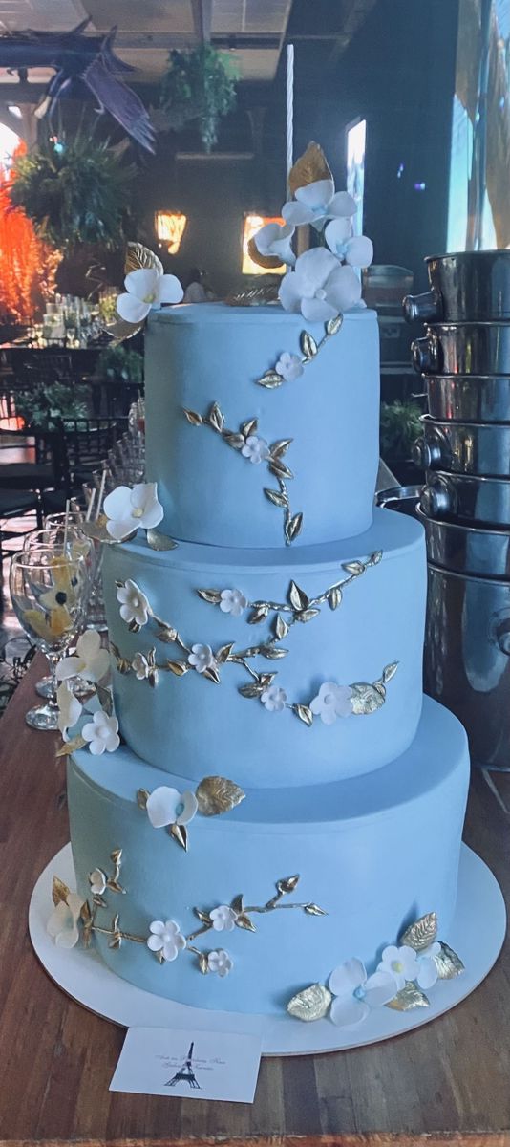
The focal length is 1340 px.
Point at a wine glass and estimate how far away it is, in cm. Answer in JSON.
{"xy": [51, 608], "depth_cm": 127.0}
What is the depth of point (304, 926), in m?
0.860
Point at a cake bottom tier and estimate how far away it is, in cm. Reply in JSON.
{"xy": [260, 849], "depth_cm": 83.9}
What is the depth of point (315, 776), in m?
0.880
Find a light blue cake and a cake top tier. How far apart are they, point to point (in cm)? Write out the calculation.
Light blue cake: at (268, 682), depth: about 85.1 cm
Cake top tier: at (263, 422), depth: about 85.8 cm
Difference in the image plane: about 16.6 cm
Depth difference = 85.8 - 85.1 = 0.7 cm
Distance = sqrt(difference in the image plane^2 + depth difference^2) = sqrt(16.6^2 + 0.7^2) = 16.6 cm
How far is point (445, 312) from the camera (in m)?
1.194
